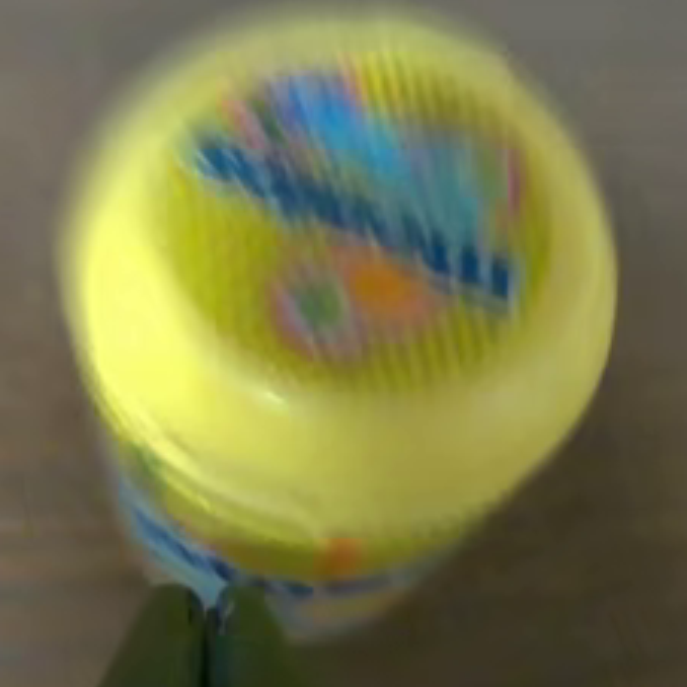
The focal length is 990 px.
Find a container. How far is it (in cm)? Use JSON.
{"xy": [341, 247], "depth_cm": 9.3}
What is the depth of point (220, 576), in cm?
11.8
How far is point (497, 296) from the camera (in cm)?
9.1
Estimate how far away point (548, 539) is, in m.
0.177
